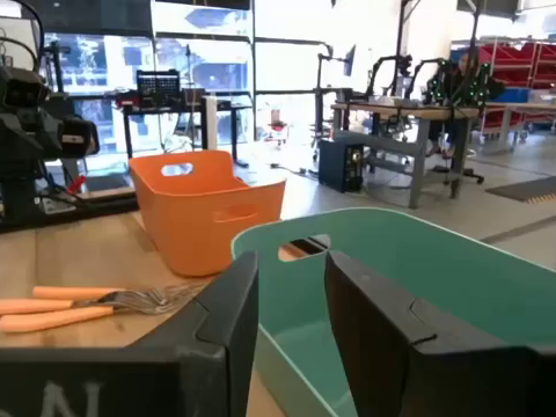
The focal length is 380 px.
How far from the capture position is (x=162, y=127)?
481.0cm

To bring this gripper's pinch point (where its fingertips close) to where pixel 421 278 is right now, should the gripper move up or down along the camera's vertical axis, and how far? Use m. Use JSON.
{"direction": "down", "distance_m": 0.048}

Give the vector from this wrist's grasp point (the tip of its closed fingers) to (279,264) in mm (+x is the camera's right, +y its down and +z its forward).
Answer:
(-5, 35, 246)

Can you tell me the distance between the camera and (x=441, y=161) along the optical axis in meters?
3.89

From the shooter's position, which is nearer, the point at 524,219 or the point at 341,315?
the point at 341,315

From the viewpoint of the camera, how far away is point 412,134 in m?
3.60

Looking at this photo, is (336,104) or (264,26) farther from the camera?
(264,26)

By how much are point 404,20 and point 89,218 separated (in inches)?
182.06

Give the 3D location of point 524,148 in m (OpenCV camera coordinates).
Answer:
(3.788, -0.920, 5.904)

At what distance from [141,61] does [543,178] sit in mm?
4812

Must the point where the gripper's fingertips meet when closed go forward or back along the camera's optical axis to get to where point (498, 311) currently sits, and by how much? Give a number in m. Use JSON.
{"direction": "forward", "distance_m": 0.187}

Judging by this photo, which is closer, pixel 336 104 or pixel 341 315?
pixel 341 315

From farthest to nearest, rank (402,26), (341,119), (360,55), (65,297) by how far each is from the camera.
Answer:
(360,55)
(402,26)
(341,119)
(65,297)

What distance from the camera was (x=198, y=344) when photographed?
0.190ft

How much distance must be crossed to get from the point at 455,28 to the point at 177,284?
5.21 metres

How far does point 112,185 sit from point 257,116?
3.39m

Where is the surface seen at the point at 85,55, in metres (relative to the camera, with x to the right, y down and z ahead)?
(-2.106, -1.675, 4.004)

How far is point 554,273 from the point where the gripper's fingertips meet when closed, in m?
0.24

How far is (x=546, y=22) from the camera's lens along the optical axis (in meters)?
5.29

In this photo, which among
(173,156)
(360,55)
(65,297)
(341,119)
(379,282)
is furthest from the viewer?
(360,55)

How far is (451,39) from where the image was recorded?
4.60m

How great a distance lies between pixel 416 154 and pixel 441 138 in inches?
20.86

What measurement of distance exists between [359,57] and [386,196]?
2072 mm

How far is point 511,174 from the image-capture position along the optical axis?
15.027 feet

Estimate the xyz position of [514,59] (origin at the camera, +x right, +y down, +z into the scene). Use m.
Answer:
(2.892, -1.820, 4.665)

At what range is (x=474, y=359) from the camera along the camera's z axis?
48 millimetres

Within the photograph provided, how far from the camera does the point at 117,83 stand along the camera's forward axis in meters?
4.21
